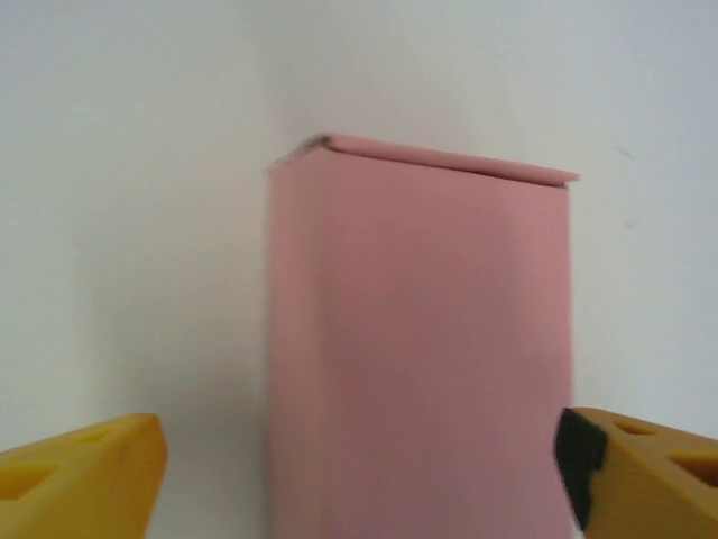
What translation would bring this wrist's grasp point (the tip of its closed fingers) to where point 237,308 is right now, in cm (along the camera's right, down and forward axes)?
(-3.9, -2.3, 4.2)

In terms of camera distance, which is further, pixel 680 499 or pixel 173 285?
pixel 173 285

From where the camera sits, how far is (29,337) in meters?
0.110

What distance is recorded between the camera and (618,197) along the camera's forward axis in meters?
0.237

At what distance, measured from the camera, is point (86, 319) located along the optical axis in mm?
116

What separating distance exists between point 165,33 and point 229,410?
11.3 centimetres

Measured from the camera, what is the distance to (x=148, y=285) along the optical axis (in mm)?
123

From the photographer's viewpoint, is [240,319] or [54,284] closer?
[54,284]

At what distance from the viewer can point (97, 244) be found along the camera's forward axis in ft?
0.384

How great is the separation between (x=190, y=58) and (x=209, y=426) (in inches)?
4.32

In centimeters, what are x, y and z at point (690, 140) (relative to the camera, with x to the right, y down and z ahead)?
(21.1, -8.2, 27.8)

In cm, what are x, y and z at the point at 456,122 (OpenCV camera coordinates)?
(3.9, -6.0, 18.0)

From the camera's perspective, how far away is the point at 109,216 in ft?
0.390

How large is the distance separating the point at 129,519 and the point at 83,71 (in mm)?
110

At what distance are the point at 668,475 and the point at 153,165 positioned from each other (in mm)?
135

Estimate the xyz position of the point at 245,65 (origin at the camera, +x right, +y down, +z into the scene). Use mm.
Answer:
(-37, -64, 138)

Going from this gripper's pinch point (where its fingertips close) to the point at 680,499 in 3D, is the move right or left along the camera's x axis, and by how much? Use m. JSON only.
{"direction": "right", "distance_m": 0.044}

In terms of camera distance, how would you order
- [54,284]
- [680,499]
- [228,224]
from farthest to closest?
[228,224]
[54,284]
[680,499]

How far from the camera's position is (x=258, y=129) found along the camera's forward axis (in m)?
0.140

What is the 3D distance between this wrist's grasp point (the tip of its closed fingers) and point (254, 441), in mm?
59

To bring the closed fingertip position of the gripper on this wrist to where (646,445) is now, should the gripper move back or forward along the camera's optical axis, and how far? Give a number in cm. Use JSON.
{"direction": "back", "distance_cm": 2.0}

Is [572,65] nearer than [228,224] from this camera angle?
No

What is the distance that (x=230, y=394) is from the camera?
13.4cm

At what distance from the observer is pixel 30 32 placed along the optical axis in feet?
0.363

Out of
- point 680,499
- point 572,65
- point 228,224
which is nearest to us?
point 680,499

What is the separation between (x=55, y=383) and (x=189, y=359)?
0.108 feet

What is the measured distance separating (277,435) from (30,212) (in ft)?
0.293
